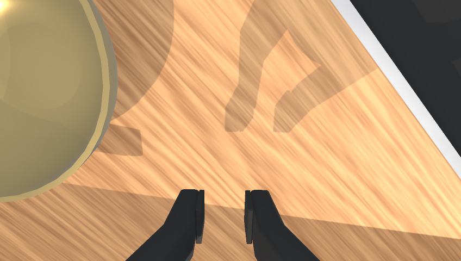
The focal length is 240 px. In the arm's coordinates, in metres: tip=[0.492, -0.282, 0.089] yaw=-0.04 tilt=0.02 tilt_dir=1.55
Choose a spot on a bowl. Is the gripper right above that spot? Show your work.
Bowl: at (51, 92)
Going straight down, the gripper lands at: (225, 164)
Offset right in the image ≈ -0.113 m
Offset up in the image ≈ 0.051 m
Image right, in the arm's axes = (cos(yaw), sin(yaw)) = (cos(-0.04), sin(-0.04)) = (0.999, -0.040)
Image up, in the arm's axes = (-sin(yaw), cos(yaw)) = (0.040, 0.999)
Move = offset right · image right + offset up · image up = -0.113 · (0.999, -0.040) + 0.051 · (0.040, 0.999) = (-0.111, 0.055) m
New position = tip + move = (0.492, -0.282) + (-0.111, 0.055) = (0.381, -0.227) m
Distance to move = √((-0.111)² + 0.055²) = 0.124 m
Lined up (within 0.02 m)? 0.124 ≥ 0.02, so no
